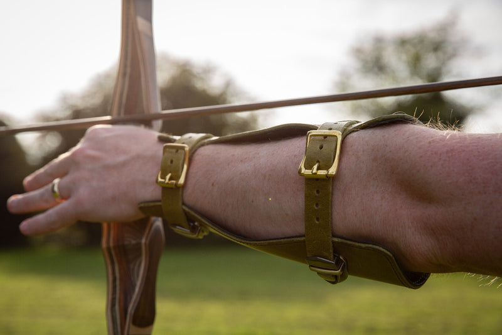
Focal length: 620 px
(1) For my lab report, what is the width of the brass buckle at (315, 166)?
Solution: Approx. 1.0 inches
(2) How much length does the brass buckle at (315, 166) have?
Solution: Approx. 1.5 inches
